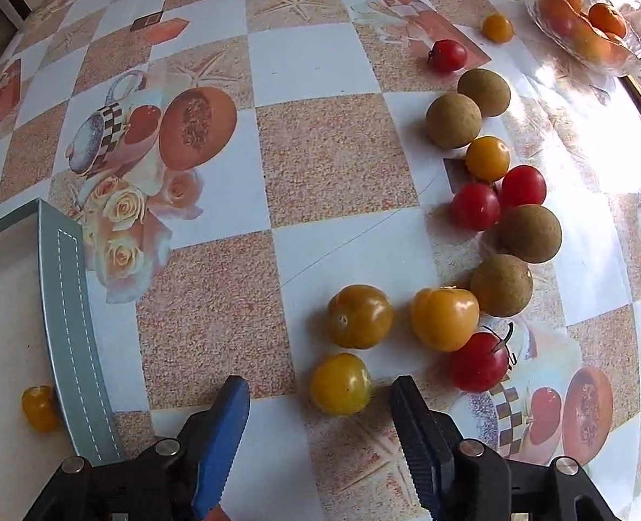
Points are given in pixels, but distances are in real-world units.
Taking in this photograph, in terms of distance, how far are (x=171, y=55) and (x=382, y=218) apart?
0.164 m

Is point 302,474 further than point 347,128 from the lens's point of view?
No

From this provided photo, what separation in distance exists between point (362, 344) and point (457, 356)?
37mm

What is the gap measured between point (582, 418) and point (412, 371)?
100 millimetres

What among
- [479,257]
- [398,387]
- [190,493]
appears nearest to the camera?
[190,493]

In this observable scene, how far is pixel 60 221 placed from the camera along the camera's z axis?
11.5 cm

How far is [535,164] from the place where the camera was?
0.480 ft

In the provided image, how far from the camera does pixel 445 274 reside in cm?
13.2

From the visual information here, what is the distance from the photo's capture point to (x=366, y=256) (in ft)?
0.437

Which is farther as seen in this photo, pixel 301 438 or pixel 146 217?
pixel 146 217

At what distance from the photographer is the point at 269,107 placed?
0.151 meters

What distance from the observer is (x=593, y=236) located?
0.450 ft

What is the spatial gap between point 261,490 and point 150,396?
6.0 centimetres

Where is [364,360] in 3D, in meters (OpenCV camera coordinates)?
(0.017, 0.038, 0.123)

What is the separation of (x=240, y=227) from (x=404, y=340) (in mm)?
80

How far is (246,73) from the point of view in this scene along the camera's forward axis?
0.158 meters

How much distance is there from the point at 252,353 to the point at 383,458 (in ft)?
0.219

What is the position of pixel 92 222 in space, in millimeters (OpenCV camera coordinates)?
(-112, -22, 138)

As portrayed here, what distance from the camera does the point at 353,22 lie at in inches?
6.69

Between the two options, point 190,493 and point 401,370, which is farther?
point 401,370

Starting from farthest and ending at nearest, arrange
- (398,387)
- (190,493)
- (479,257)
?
(479,257) → (398,387) → (190,493)

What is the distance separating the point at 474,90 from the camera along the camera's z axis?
0.454ft

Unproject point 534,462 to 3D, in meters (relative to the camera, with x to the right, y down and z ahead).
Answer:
(0.100, 0.090, 0.110)
